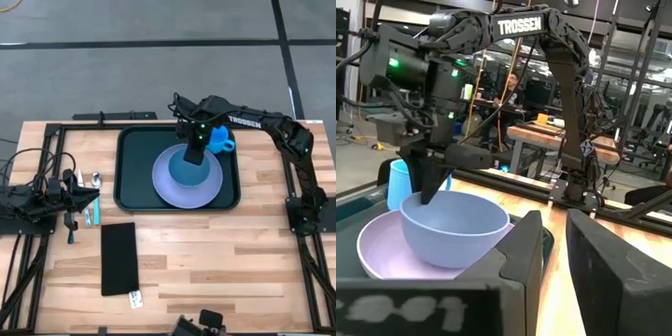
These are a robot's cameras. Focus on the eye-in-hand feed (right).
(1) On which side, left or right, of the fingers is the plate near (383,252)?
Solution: Left.
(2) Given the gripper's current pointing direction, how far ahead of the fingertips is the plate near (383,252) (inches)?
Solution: 9.6 inches.
